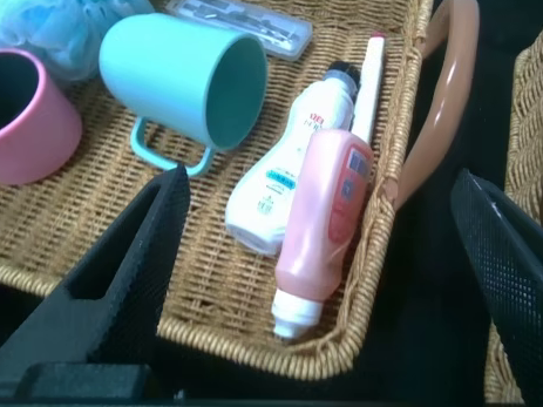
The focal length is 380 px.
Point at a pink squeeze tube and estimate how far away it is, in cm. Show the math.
Position in the image: (334, 173)
Edges: (301, 178), (365, 195)
Size in pixels = √((365 − 301)² + (195 − 178)²) = 66 px
Actual size ≈ 3.9 cm
Distance from the camera = focal length × actual size / size in pixels = 380 × 3.9 / 66 = 22.5 cm
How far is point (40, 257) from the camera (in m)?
0.259
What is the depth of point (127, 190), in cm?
27.8
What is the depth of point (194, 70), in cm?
22.6
